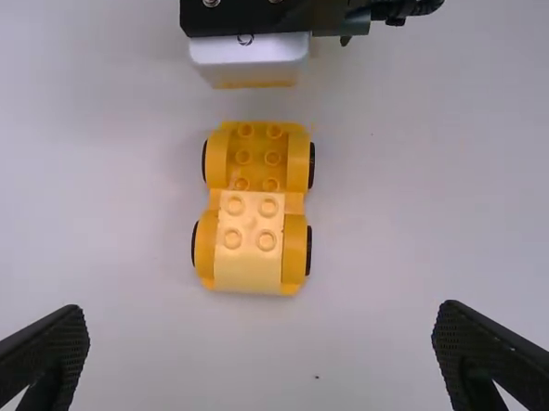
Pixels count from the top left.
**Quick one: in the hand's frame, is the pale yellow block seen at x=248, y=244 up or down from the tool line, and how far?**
0.9 inches down.

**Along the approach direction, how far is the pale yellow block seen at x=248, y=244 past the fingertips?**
2.8 inches.

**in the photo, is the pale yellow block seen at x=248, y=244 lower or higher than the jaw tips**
Higher.

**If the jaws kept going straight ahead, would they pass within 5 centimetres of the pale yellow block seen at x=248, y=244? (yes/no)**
Yes.

